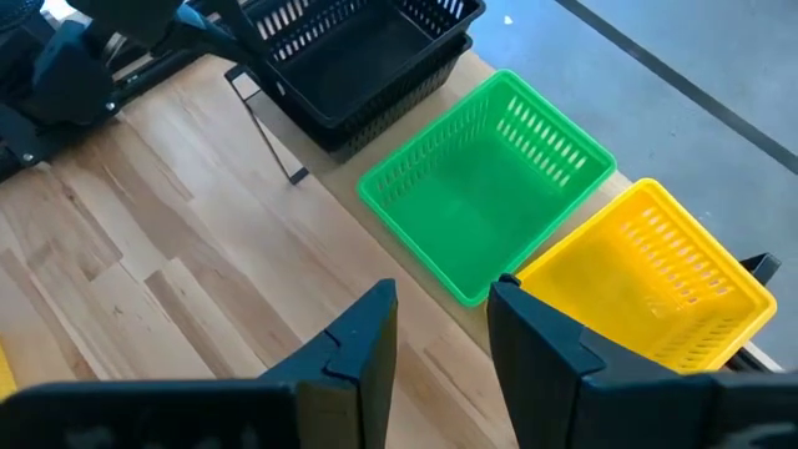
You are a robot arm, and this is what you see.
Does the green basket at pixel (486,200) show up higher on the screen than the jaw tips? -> Yes
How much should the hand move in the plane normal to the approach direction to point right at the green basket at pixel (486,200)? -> 2.2 in to the right and 1.7 in down
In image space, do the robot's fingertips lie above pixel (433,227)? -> No
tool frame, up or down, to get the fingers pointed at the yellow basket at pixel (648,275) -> Down
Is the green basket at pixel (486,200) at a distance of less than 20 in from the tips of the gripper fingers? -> Yes
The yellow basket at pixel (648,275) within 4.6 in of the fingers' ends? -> No
